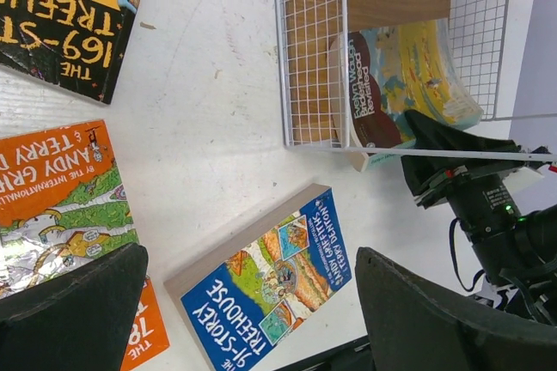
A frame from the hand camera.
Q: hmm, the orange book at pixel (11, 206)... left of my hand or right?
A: left
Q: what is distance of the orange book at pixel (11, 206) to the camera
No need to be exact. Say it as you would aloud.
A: two hundred thirty-two millimetres
